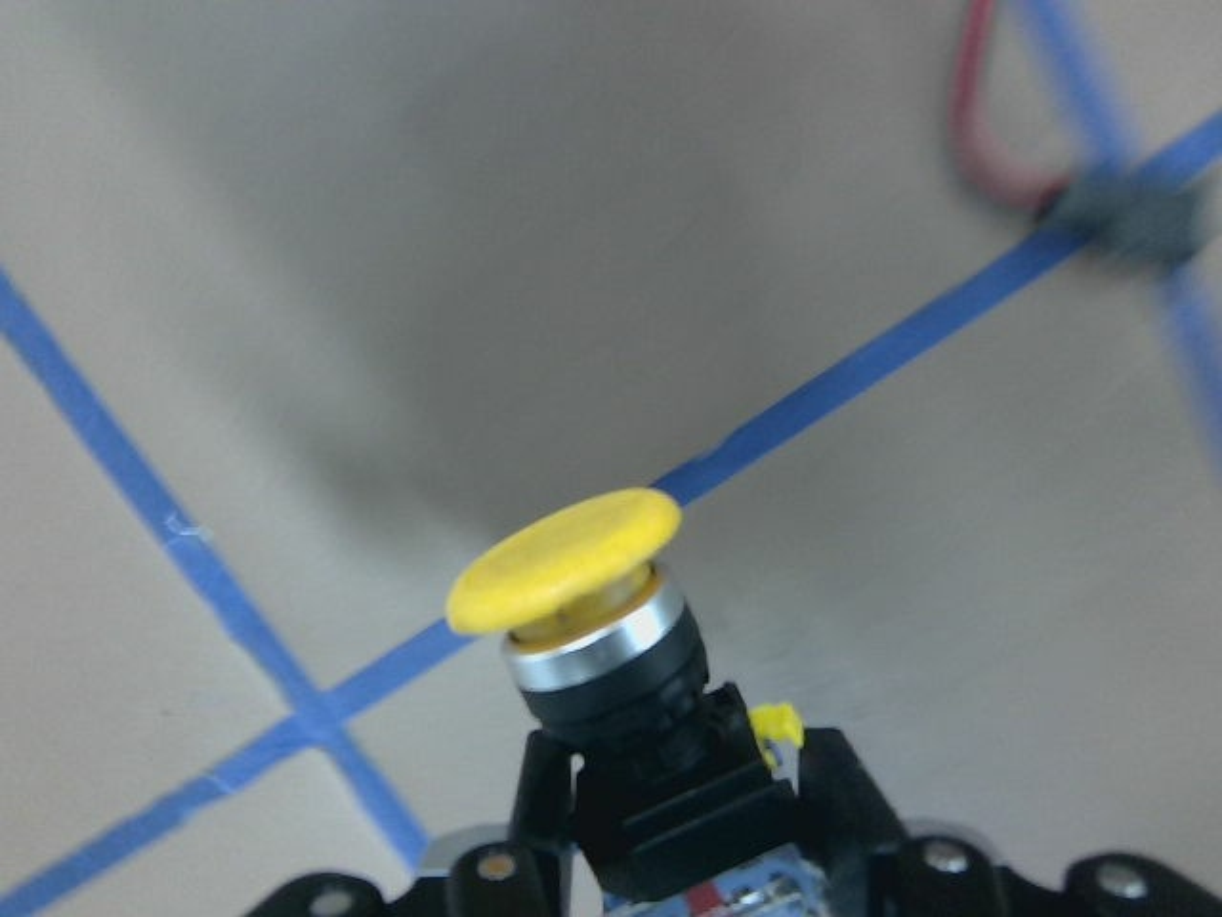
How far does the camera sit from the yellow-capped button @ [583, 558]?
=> Approximately 0.13 m.
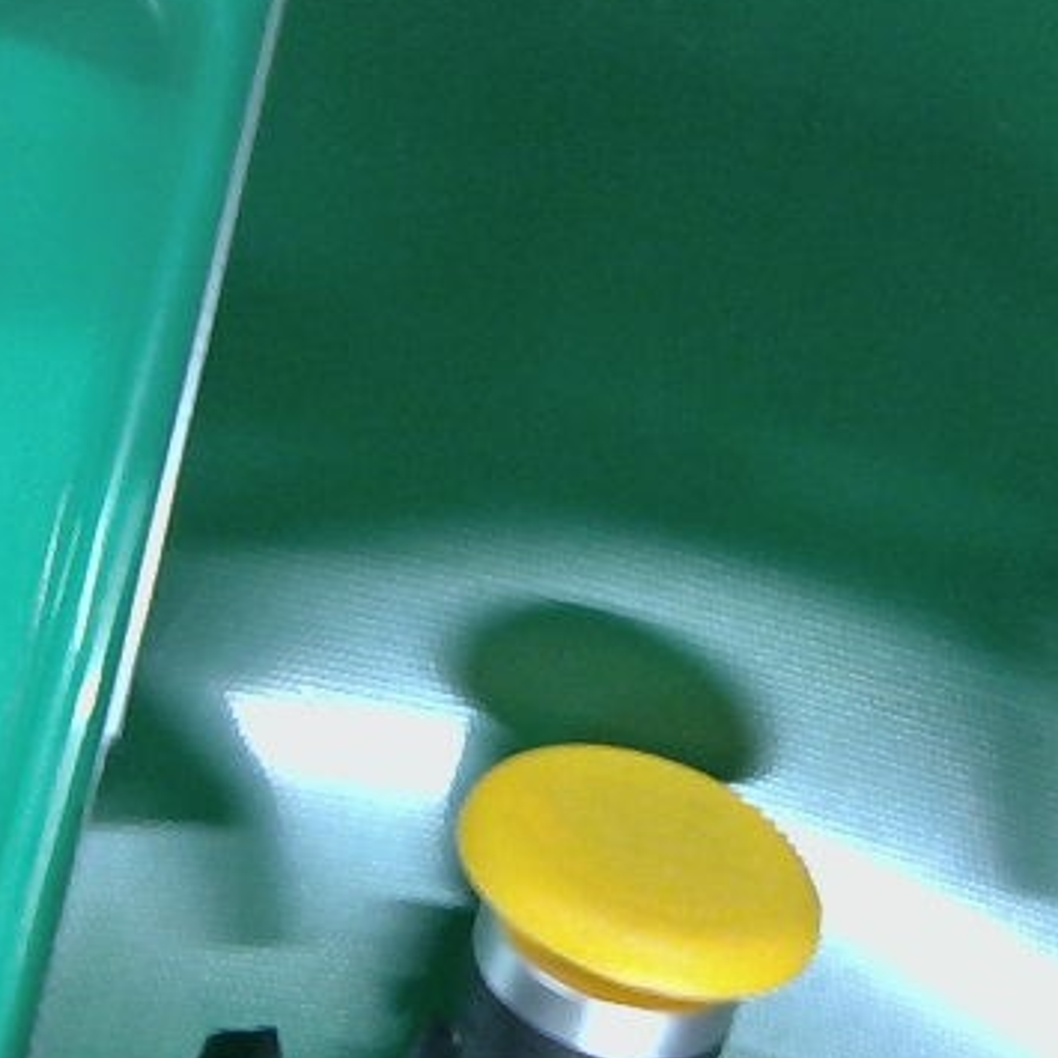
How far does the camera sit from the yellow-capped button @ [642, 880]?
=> Approximately 0.14 m.
